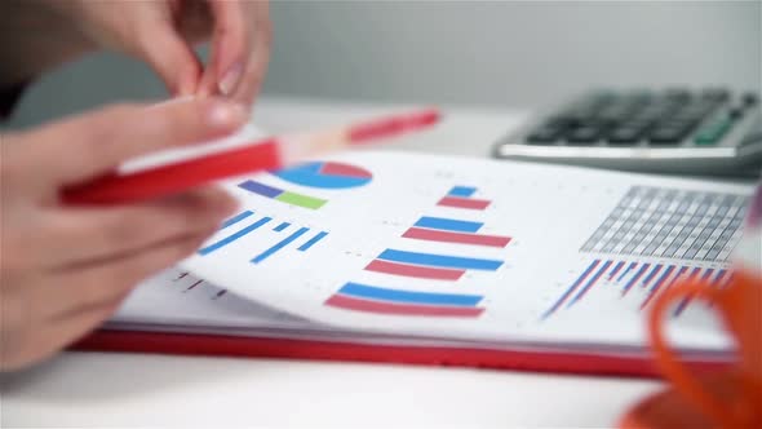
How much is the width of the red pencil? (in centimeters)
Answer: 1.0 cm.
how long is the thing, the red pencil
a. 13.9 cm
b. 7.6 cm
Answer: a
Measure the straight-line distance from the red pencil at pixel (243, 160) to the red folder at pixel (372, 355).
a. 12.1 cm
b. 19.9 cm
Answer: a
